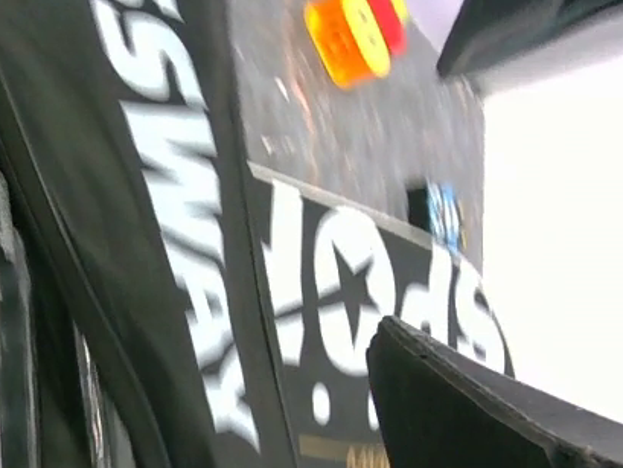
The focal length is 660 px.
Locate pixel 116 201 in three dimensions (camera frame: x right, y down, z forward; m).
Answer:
(-0.075, -0.012, 0.246)

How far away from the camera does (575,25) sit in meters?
0.17

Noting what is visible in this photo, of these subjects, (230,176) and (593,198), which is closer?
(230,176)

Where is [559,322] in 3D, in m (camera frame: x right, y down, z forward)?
(0.220, 0.081, 0.649)

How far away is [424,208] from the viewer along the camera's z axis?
557 millimetres

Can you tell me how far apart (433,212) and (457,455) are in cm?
46.4

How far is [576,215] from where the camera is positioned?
0.69 m

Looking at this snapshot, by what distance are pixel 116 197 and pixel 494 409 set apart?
18.4 cm

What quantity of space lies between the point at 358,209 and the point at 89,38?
27.7 centimetres

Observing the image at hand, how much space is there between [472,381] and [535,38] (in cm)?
10.6

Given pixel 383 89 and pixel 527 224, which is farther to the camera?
pixel 527 224

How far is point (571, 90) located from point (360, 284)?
0.42 m

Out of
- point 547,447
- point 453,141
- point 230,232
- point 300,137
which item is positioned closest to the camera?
point 547,447

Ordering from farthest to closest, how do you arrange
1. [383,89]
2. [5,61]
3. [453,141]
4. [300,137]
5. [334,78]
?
[453,141]
[383,89]
[334,78]
[300,137]
[5,61]

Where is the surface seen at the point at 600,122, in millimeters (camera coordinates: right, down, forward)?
(278, -109, 716)

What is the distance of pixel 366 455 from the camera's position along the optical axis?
43.2 cm

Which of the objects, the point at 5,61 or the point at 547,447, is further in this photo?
the point at 5,61

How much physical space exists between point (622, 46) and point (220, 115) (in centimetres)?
56.9

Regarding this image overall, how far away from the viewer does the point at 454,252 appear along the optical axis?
58.2cm

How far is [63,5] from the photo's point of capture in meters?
0.24

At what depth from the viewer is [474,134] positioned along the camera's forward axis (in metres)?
0.72

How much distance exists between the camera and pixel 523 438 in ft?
0.28

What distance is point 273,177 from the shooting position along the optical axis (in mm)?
414
